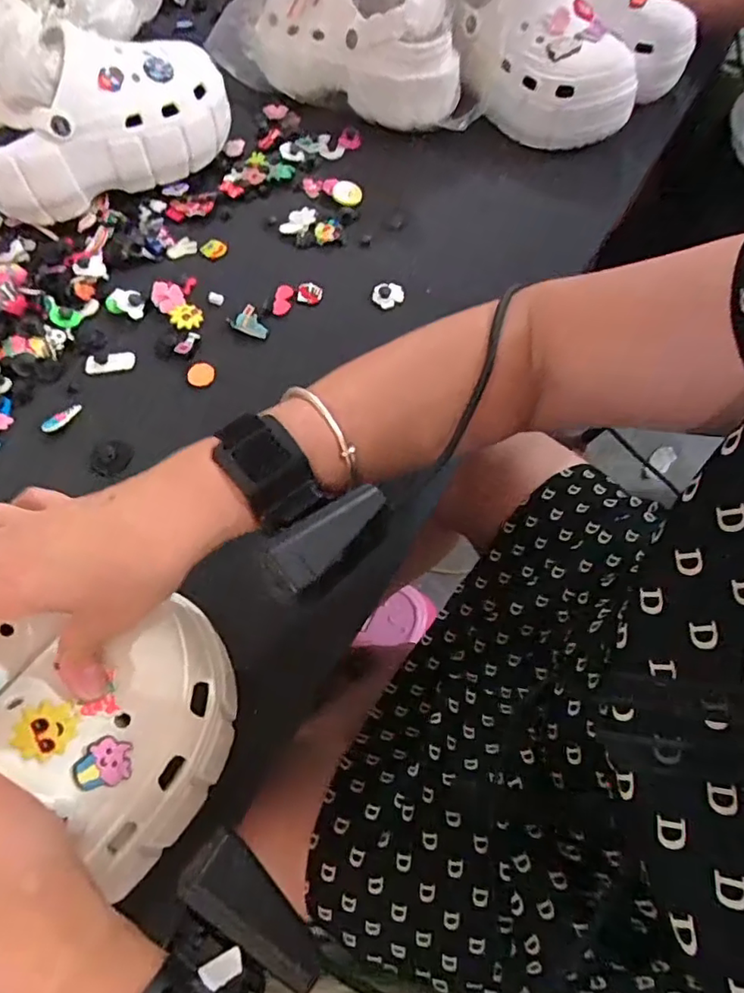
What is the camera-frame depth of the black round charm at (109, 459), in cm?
45.2
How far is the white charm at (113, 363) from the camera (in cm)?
49.1
